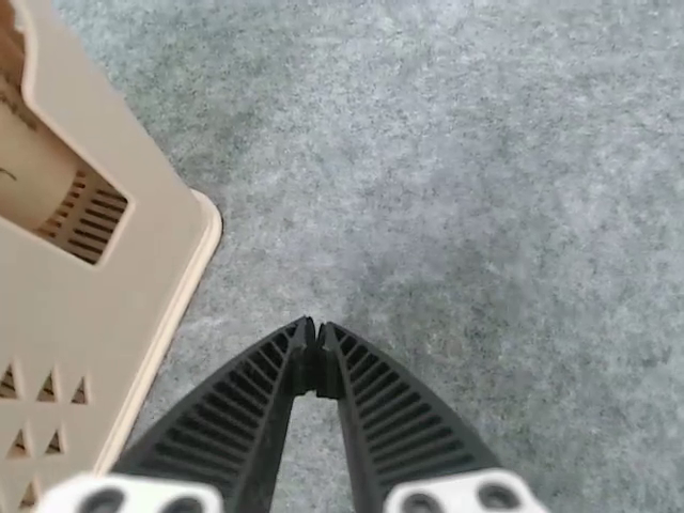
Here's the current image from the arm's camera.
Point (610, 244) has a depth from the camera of 0.18 m.
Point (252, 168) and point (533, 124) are 0.12 m apart.
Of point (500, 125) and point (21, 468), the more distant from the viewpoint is point (500, 125).
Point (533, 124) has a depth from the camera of 0.20 m.
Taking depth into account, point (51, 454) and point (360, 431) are 0.11 m apart.
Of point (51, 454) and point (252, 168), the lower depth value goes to point (51, 454).
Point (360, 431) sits 0.09 m from the camera.
